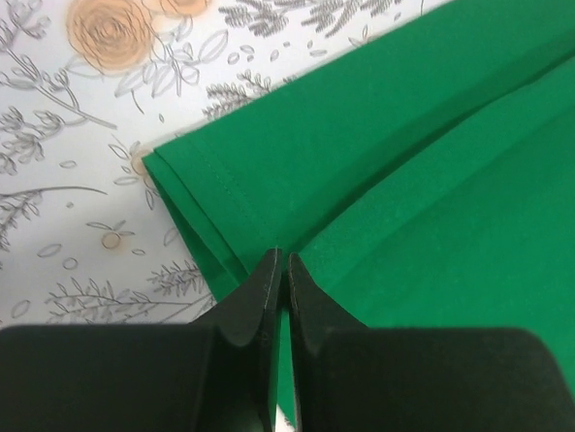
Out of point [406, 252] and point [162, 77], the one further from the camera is point [406, 252].
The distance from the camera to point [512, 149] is 230 millimetres.
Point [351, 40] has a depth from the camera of 206 millimetres.
